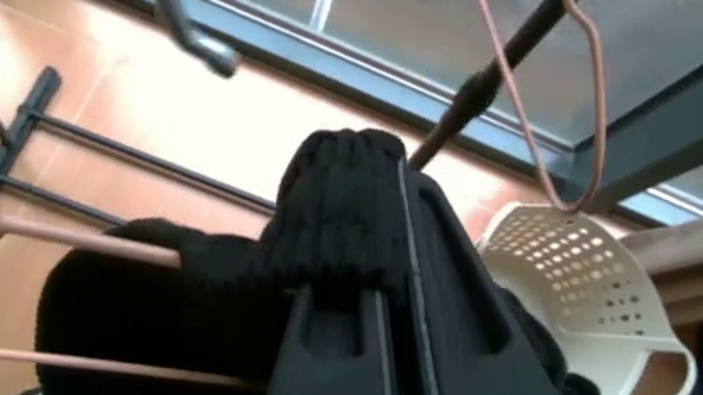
point 475,16 depth (from camera): 118 centimeters.
point 534,282 vs point 593,228 farther: Point 534,282.
point 12,202 depth from viewpoint: 113 centimeters.
point 615,360 depth from viewpoint: 110 centimeters.
point 444,22 camera range: 122 centimeters.
camera depth of point 620,282: 112 centimeters.
Euclidean point 593,228–point 444,22: 54 centimeters.
